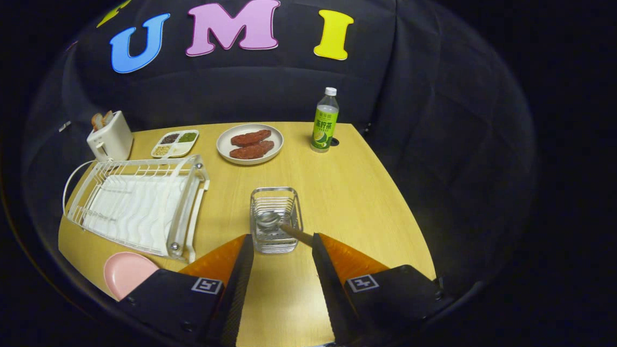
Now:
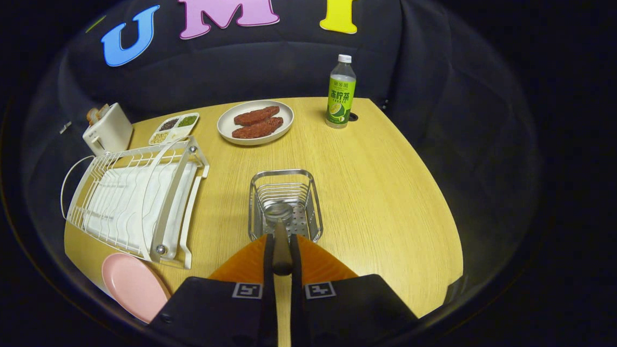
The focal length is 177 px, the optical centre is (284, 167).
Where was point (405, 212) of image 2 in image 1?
[374, 223]
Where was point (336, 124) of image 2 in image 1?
[319, 149]
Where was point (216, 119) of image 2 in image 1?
[215, 138]
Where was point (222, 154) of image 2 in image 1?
[221, 171]
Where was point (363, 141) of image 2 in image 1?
[342, 164]
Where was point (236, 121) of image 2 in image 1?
[233, 141]
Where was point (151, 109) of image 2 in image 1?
[152, 121]
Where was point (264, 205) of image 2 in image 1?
[258, 214]
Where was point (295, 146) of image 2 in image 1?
[283, 167]
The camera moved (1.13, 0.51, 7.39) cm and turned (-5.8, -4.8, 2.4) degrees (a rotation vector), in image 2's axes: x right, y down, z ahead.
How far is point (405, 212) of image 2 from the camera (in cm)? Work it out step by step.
In image 1: (374, 223)
Lens distortion: too large to triangulate
Estimated depth ≈ 25.7 cm
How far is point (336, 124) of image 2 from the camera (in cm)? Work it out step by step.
In image 1: (319, 149)
Lens distortion: too large to triangulate
Estimated depth ≈ 42.7 cm
